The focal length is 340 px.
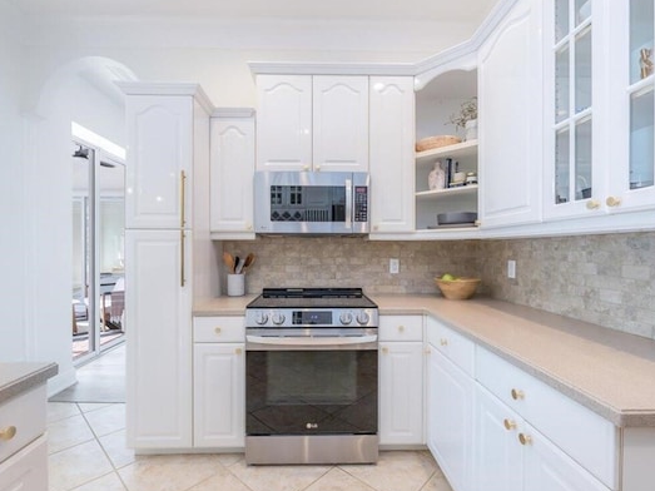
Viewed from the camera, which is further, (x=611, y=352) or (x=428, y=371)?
(x=428, y=371)

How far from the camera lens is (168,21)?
259 centimetres

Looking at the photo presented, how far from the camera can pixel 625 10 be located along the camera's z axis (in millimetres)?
1081

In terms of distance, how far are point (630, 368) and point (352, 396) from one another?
52.6 inches

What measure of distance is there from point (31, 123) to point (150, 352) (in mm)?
2096

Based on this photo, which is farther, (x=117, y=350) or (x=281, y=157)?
(x=117, y=350)

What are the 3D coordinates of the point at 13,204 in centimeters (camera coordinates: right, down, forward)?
(-230, -30, 248)

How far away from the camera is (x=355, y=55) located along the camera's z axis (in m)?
2.67

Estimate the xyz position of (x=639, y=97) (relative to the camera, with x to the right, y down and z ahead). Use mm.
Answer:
(921, -438, 1048)

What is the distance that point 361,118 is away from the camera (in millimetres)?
2340

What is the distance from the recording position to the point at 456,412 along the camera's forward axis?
1.64 meters

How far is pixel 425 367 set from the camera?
204 centimetres

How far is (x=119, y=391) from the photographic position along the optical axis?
2.99 meters

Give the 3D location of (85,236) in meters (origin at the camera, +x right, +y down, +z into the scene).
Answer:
(-2.79, -0.11, 3.92)

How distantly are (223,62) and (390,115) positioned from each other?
4.45 ft

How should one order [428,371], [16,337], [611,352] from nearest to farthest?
[611,352]
[428,371]
[16,337]

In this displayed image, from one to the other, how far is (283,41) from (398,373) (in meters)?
2.50

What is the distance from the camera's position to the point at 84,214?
12.9 feet

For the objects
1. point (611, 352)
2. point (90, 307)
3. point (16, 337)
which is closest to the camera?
point (611, 352)

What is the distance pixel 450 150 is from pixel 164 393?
2.31 m

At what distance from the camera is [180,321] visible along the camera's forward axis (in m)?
2.00

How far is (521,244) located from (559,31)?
1.15 m

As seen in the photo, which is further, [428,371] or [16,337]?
[16,337]
